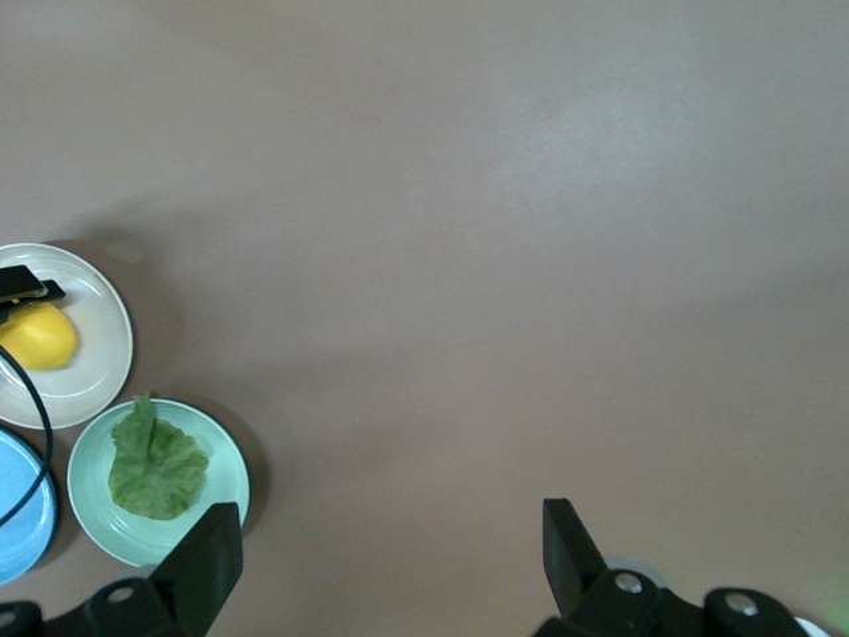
Hey, how wide's the lettuce @ [157, 474], in cm? Round it. Format: JSON
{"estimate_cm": 12}
what depth is the lemon @ [40, 337] at
(in cm) Round it. Format: JSON
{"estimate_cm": 51}
